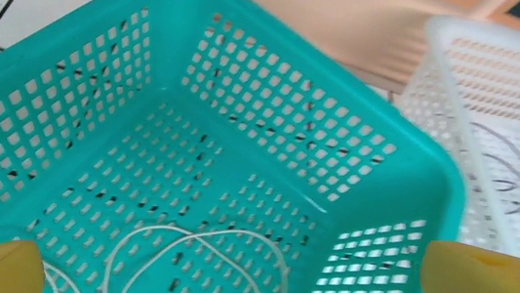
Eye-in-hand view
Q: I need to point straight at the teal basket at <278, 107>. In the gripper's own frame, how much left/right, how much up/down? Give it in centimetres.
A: Move the gripper 4 centimetres to the right and 6 centimetres down.
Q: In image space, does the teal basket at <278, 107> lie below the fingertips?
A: No.
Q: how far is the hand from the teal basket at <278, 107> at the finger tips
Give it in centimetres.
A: It's 22 centimetres.
